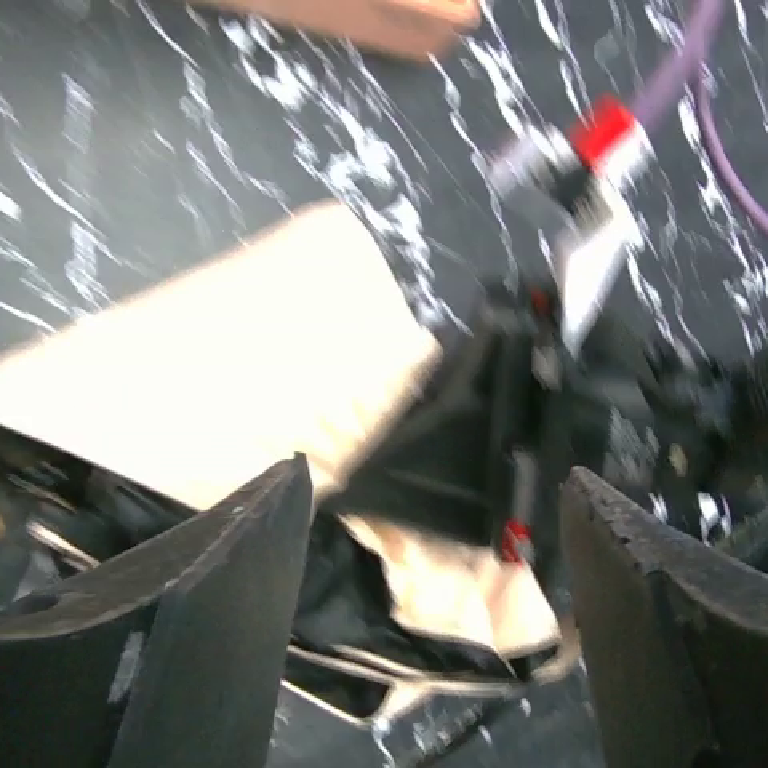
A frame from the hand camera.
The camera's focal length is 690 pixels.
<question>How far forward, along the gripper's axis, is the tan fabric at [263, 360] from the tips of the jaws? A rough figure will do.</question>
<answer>8 cm.</answer>
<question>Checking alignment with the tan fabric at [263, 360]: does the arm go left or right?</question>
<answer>Left.</answer>
